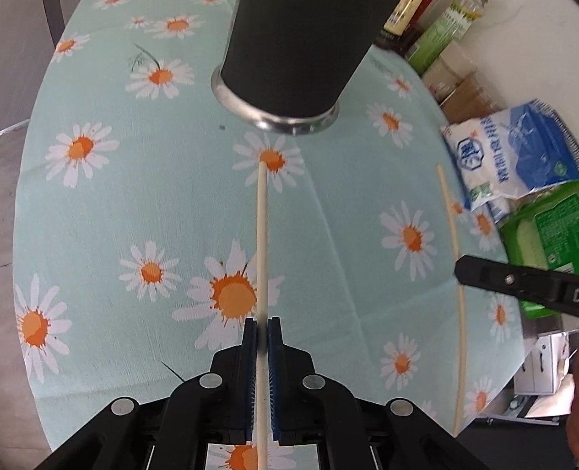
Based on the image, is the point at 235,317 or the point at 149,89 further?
the point at 149,89

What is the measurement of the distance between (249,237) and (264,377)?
91mm

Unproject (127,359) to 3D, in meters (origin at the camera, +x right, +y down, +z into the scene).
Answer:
(-0.092, 0.071, 0.132)

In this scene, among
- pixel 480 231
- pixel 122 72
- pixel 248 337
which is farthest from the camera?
pixel 480 231

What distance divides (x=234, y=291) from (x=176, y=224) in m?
0.057

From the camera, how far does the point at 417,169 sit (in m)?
0.262

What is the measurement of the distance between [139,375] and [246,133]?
0.612ft

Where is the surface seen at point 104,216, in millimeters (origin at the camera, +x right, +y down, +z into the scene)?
(-119, -14, 155)

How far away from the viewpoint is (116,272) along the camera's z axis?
147 mm

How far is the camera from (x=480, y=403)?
0.199 meters

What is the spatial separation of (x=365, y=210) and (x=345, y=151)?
0.056 m

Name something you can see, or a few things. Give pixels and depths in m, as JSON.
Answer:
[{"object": "daisy tablecloth", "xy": [102, 206], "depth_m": 0.157}, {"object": "black utensil cup", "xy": [300, 28], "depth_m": 0.139}]

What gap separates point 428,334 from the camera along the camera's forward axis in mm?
202

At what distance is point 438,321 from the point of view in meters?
0.210

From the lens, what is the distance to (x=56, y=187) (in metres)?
0.149

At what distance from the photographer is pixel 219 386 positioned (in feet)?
0.235

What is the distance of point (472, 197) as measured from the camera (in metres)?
0.274

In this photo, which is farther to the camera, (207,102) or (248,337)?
(207,102)
